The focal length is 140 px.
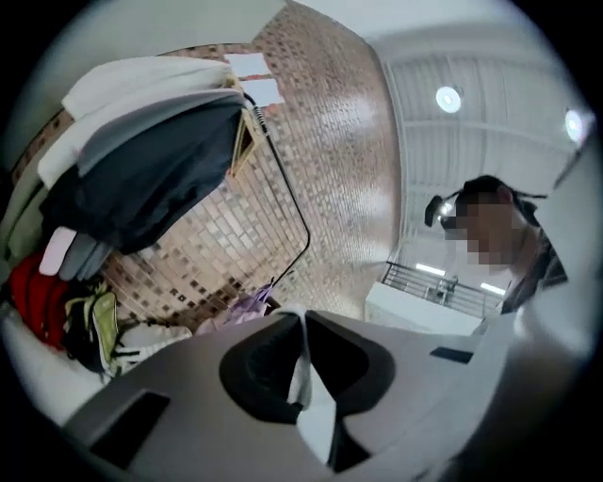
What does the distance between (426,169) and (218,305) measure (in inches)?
212.44

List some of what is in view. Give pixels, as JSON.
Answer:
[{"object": "thin black rail", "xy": [287, 188]}]

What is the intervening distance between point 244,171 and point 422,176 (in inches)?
195.69

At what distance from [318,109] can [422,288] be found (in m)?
4.65

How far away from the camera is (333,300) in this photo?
2010mm

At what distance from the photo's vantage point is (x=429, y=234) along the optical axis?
4.12 m

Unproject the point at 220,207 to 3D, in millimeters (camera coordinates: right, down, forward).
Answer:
(-458, -166, 752)

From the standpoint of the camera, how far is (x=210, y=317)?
32.14 inches

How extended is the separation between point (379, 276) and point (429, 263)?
10.546ft

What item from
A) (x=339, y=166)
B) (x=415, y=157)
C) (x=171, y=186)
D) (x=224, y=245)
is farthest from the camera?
(x=415, y=157)

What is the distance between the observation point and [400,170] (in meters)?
3.31

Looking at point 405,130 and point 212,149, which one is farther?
point 405,130

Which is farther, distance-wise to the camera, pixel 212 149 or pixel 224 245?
pixel 224 245

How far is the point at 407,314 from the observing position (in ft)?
8.59

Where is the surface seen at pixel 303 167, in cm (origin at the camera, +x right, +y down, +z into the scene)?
(2.9, -56.2, 108.7)

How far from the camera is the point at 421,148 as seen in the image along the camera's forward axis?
2.83 m

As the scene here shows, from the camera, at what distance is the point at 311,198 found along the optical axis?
122.2 centimetres

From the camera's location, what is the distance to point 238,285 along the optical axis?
933 mm
